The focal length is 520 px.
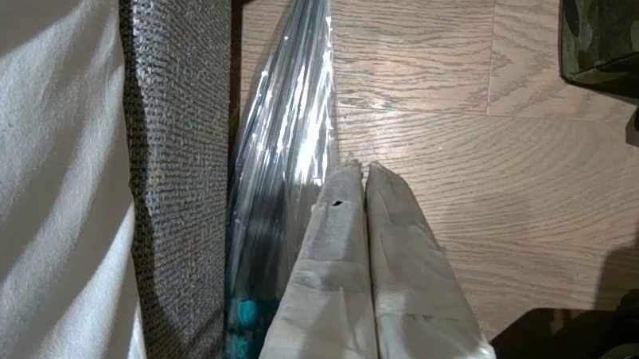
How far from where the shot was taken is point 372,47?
555mm

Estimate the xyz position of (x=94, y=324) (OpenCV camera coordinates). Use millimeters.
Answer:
(-86, 55, 191)

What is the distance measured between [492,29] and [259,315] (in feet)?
1.25

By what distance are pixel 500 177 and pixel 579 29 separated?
162mm

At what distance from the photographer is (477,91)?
1.821 feet

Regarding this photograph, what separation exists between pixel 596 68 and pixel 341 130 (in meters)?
0.25

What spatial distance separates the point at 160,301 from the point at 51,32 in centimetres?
15.3

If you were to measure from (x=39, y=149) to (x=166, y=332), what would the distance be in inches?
6.11

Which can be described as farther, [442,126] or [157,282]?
[442,126]

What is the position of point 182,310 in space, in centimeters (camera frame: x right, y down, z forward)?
(-8.4, 8.0, 30.8)

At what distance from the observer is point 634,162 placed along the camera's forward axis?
55.5 centimetres

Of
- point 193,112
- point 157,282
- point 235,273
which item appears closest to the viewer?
point 157,282

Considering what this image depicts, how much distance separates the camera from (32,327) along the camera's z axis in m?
0.15

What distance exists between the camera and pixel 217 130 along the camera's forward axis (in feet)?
1.29

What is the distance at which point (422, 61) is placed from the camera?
555mm

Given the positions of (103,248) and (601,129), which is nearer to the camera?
(103,248)

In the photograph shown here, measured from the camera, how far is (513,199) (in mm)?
558

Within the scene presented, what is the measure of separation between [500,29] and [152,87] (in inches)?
16.52

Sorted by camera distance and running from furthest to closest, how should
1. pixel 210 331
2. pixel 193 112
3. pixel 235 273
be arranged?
1. pixel 235 273
2. pixel 210 331
3. pixel 193 112

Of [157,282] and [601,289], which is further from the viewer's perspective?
[601,289]

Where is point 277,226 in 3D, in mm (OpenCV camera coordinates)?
(-42, 46, 497)

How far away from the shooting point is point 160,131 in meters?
0.26

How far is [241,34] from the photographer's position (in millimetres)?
558
